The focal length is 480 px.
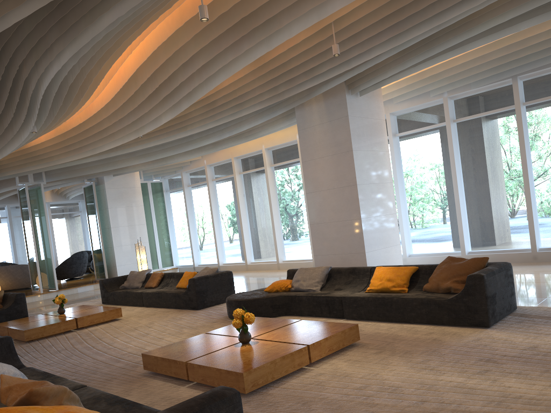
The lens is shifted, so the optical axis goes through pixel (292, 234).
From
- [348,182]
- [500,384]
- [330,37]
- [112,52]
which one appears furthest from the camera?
[348,182]

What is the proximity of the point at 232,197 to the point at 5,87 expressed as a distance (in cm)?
838

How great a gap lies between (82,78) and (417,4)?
469 centimetres

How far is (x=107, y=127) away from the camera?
397 inches

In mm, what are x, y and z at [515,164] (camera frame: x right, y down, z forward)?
(4348, -1349, 9297)

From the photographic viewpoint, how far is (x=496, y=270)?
518 centimetres

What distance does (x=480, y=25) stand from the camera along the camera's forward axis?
620 cm

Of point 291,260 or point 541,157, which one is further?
point 291,260

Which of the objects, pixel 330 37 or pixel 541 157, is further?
pixel 541 157

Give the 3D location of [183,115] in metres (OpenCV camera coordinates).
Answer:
(-2.28, -2.49, 10.01)

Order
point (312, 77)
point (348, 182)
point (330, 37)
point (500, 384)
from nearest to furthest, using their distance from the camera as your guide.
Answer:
point (500, 384)
point (330, 37)
point (312, 77)
point (348, 182)

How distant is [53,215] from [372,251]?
1746cm

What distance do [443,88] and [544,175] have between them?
2.62 m

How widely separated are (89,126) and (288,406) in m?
8.36

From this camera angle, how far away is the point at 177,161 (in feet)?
46.1

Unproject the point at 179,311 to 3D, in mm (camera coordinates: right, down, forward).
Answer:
(-2027, 1395, 8633)

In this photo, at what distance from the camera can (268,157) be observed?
13701mm

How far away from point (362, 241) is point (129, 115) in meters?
5.10

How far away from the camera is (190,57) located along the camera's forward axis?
6848 mm

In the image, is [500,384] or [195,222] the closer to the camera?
[500,384]

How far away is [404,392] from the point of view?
3548 millimetres

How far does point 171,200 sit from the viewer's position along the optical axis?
17.4m

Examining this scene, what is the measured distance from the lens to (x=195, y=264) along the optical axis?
54.2 feet
